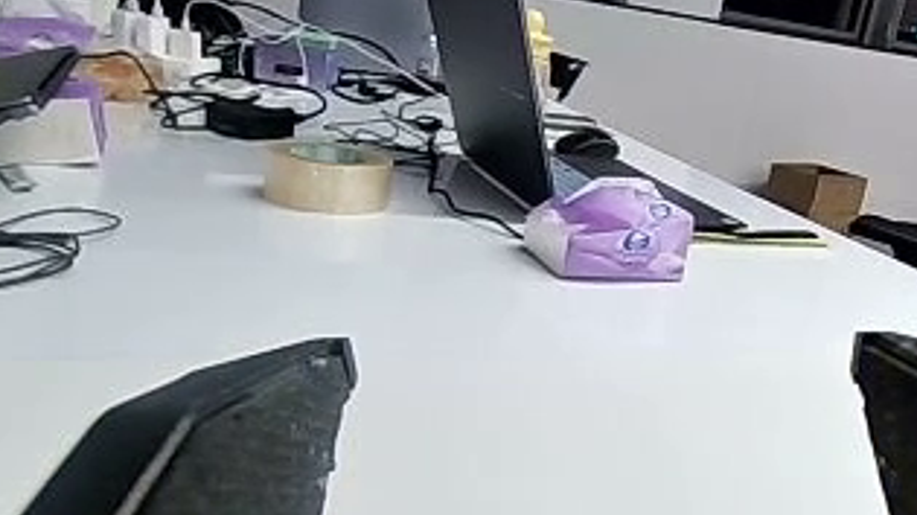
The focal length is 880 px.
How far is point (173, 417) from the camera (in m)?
0.070
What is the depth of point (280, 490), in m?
0.082
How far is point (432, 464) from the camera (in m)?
0.411
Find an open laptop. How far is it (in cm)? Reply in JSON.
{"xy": [484, 85], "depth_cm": 94.3}
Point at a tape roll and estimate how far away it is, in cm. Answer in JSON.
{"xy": [324, 173], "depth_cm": 77.1}
